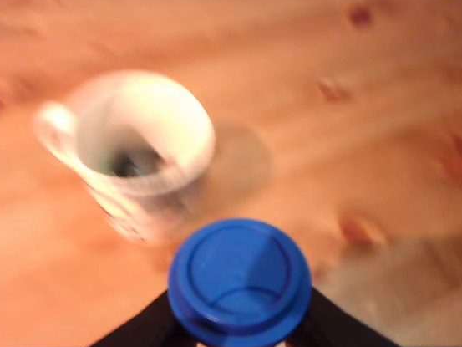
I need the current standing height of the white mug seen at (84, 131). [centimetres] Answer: It's 8.1 cm tall.
